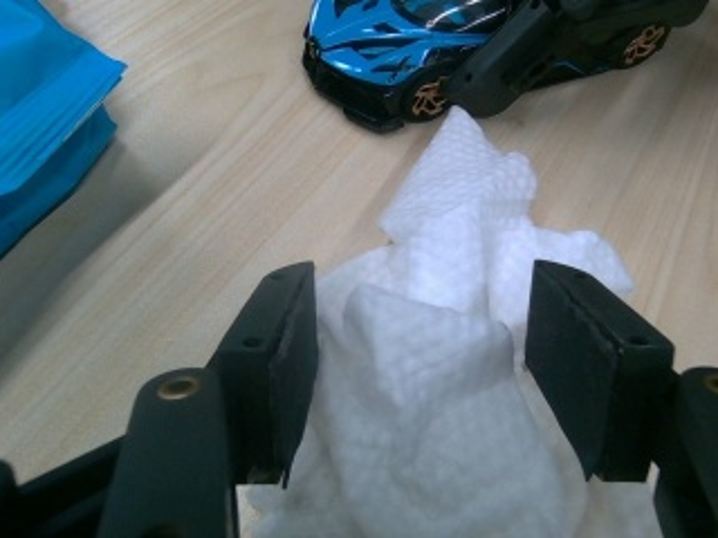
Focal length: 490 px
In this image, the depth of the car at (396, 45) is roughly 162 millimeters.
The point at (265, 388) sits 68 millimeters from the camera.
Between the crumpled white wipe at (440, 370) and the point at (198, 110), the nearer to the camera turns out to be the crumpled white wipe at (440, 370).
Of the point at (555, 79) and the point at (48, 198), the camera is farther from the point at (555, 79).
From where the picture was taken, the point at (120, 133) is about 164 millimeters away.
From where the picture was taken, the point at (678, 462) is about 61 millimeters away.
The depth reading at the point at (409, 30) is 163 millimeters.
